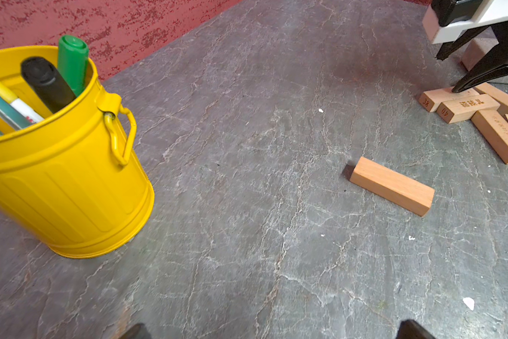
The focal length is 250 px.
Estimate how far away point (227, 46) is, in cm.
41.9
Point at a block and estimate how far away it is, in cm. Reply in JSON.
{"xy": [375, 178], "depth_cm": 25.1}
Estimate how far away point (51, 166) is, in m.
0.142
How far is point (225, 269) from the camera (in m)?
0.207
